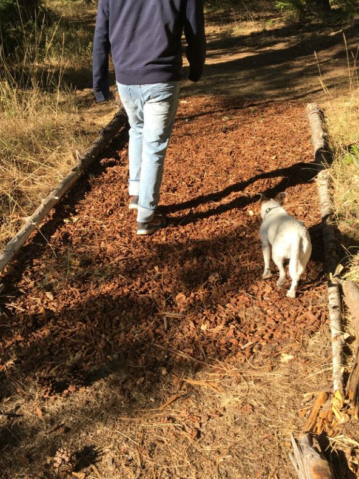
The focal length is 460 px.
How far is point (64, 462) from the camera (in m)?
2.479
